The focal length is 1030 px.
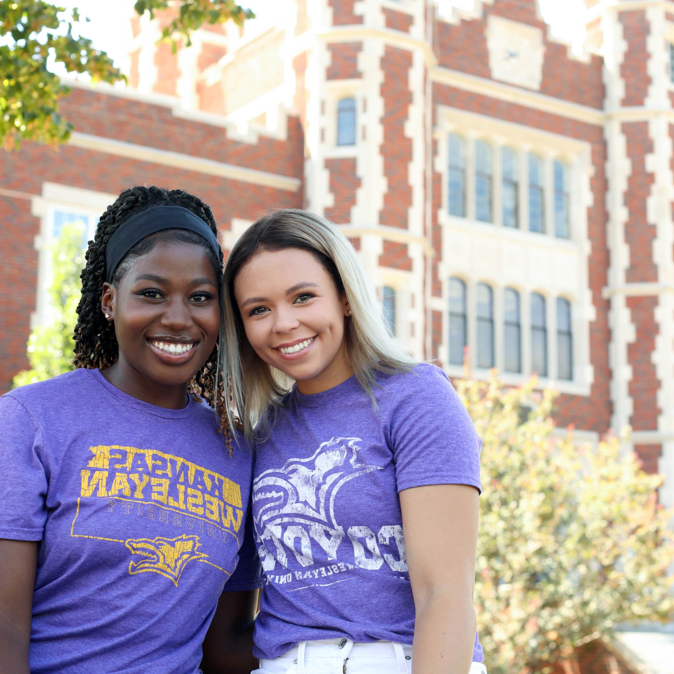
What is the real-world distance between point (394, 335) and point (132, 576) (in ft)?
3.09

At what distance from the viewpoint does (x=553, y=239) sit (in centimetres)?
1925

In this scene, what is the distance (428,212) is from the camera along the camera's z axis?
17.5 m

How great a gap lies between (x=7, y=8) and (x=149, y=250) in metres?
3.92

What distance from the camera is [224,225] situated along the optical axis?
15939mm

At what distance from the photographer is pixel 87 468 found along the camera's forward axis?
233 centimetres

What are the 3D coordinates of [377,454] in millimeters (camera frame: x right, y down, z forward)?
(95, 277, 2433)

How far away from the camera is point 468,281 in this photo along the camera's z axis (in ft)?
59.6

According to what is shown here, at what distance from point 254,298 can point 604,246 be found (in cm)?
1795

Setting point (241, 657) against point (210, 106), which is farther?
point (210, 106)

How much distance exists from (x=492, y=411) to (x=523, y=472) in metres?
1.14

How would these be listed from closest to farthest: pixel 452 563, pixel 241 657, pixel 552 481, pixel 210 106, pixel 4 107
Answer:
pixel 452 563 → pixel 241 657 → pixel 4 107 → pixel 552 481 → pixel 210 106

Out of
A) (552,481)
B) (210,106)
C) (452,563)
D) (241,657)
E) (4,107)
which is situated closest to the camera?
(452,563)

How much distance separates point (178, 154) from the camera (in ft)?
51.8

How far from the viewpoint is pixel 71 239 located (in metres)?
12.5

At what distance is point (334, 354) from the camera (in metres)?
2.64

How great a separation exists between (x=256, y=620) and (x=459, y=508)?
2.06 feet

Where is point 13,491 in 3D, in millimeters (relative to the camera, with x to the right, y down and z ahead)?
(-695, 333, 2212)

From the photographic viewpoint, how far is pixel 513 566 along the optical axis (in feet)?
38.9

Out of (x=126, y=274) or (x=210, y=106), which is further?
(x=210, y=106)

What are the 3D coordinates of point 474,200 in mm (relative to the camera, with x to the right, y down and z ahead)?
(2459, -2437, 18525)

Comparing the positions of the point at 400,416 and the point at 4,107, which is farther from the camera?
the point at 4,107

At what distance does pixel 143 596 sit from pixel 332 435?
0.59 metres
